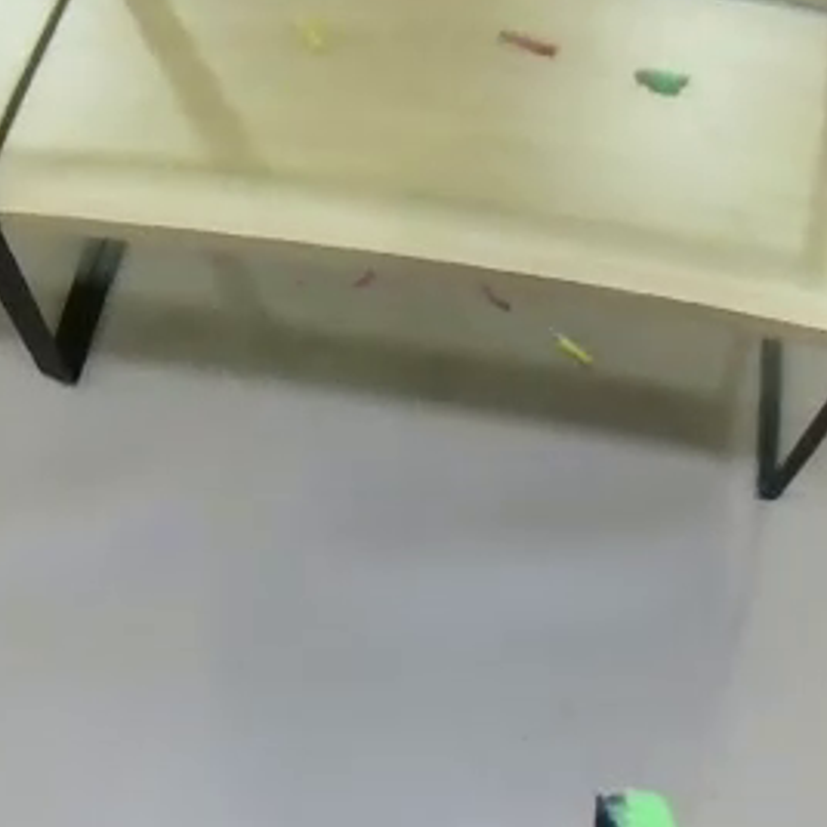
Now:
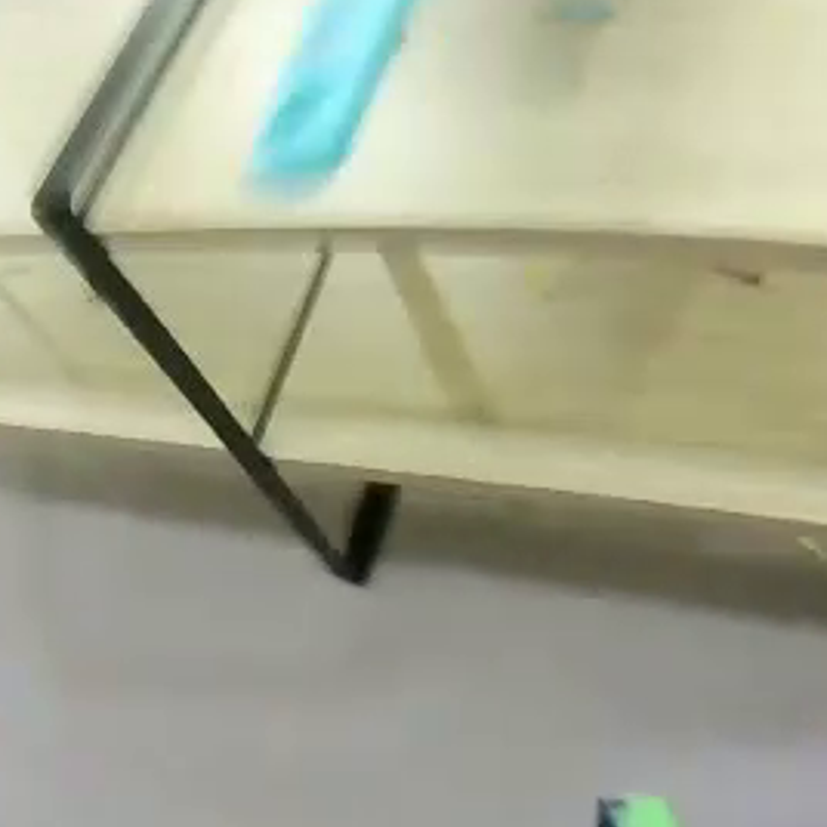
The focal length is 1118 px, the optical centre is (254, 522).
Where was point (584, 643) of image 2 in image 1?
[328, 444]
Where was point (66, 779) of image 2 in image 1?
out of view
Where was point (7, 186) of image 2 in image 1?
out of view
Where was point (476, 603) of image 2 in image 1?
[203, 401]
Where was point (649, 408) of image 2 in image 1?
[439, 169]
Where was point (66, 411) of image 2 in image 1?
out of view
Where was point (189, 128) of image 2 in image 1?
out of view
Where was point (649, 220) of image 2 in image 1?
out of view
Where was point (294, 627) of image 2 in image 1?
out of view
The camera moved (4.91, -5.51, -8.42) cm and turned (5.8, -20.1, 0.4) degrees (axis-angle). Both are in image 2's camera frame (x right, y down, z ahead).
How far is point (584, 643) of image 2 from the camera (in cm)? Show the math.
Same point in image 1: (328, 444)
Lens distortion: too large to triangulate
Estimated depth ~ 63.5 cm
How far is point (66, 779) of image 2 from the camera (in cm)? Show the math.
Same point in image 1: out of view, so can't triangulate
Estimated depth ~ 75.1 cm
